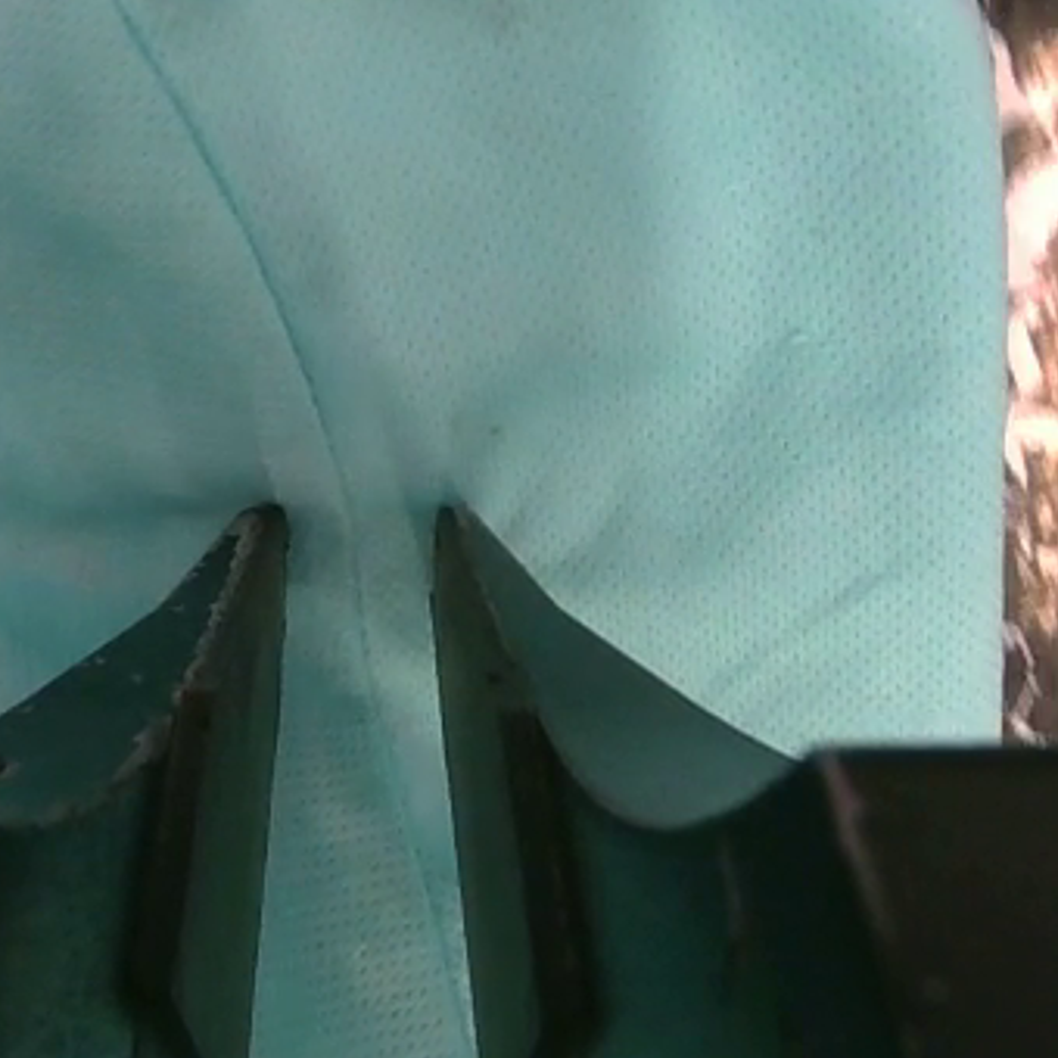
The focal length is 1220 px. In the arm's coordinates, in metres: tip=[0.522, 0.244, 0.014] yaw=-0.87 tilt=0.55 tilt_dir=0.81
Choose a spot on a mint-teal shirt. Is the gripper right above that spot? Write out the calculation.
Mint-teal shirt: at (543, 116)
Where the gripper would land: (352, 536)
Gap right in the picture ≈ 0.021 m
Gap up in the picture ≈ 0.051 m
Picture right, in the arm's axes = (cos(yaw), sin(yaw)) = (cos(-0.87), sin(-0.87)) = (0.645, -0.764)
Picture up, in the arm's axes = (-sin(yaw), cos(yaw)) = (0.764, 0.645)
Move = gap right × picture right + gap up × picture up = 0.021 × (0.645, -0.764) + 0.051 × (0.764, 0.645) = (0.053, 0.017) m
Target = tip + move = (0.522, 0.244) + (0.053, 0.017) = (0.575, 0.261) m
Distance to move = √(0.053² + 0.017²) = 0.056 m
Lined up (within 0.02 m)? 0.056 ≥ 0.02, so no
